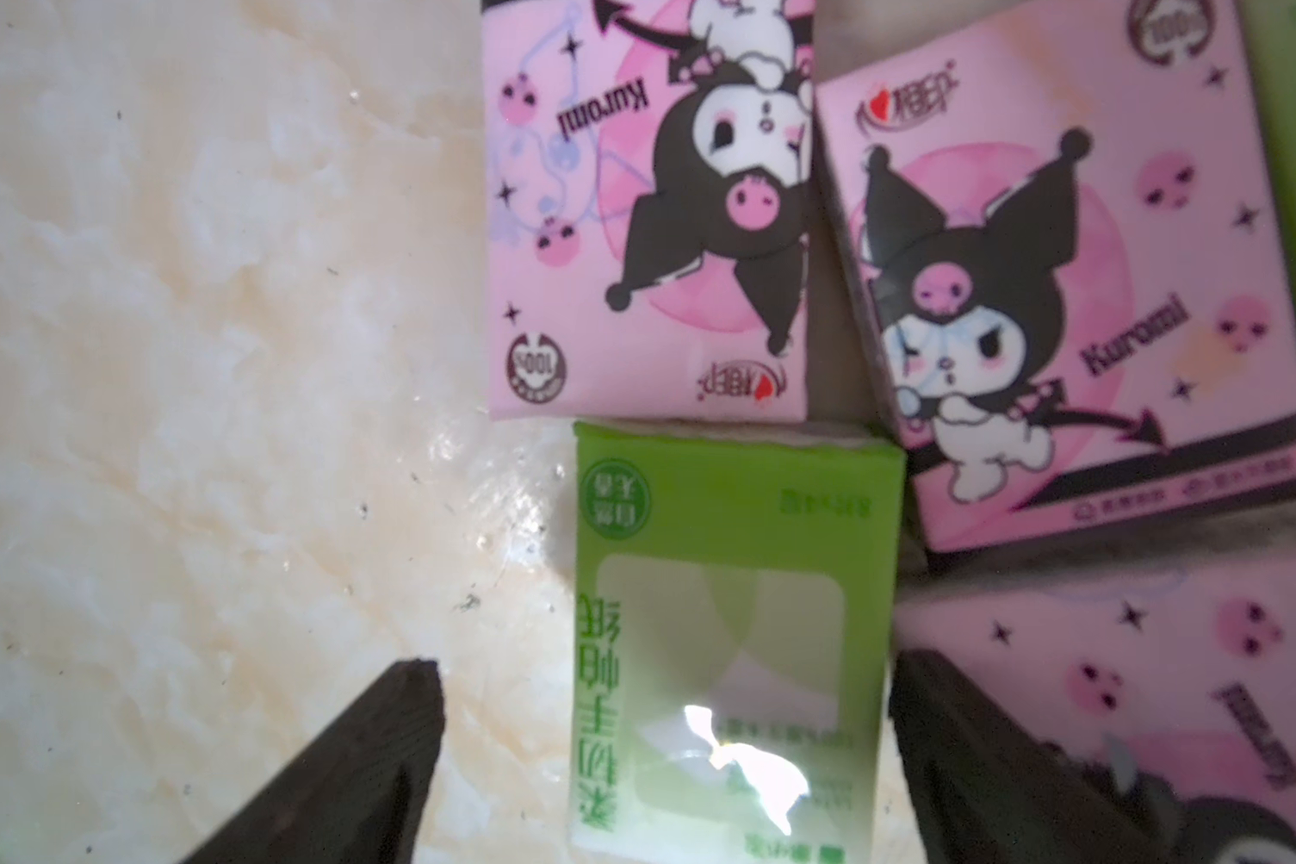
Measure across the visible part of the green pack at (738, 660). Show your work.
Real size ≈ 5.0 cm
Edges: (575, 656), (886, 664)
Size in the image = √((886 − 575)² + (664 − 656)²) = 311 px
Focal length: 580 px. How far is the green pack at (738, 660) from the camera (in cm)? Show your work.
Distance from the camera = focal length × real size / size in the image = 580 × 5.0 / 311 = 9.3 cm
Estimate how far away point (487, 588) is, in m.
0.127
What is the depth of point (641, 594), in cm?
9.4
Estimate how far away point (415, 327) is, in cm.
12.3
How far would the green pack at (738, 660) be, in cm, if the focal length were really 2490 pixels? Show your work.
Distance from the camera = focal length × real size / size in the image = 2490 × 5.0 / 311 = 40.0 cm
